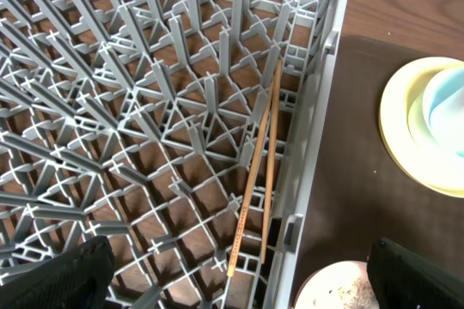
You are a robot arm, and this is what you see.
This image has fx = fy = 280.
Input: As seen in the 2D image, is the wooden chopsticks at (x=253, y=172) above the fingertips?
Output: Yes
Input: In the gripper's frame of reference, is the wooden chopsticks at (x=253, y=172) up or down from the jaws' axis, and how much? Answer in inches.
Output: 3.3 inches down
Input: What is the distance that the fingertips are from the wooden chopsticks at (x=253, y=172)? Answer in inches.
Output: About 8.7 inches
